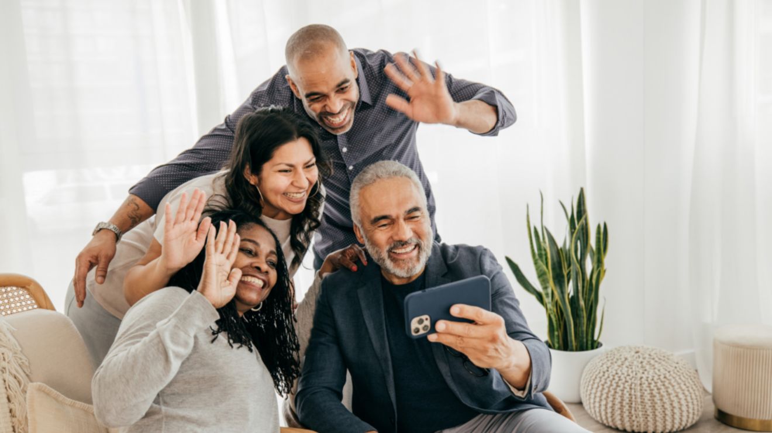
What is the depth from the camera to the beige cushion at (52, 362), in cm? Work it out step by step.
Edges: (37, 308), (89, 404)
True span across the view ≈ 31.0 cm
Apparent span = √((89 - 37)² + (404 - 308)²) = 109 px
Focal length ≈ 640 px
Depth = focal length × true span / apparent span = 640 × 31.0 / 109 = 182.0 cm
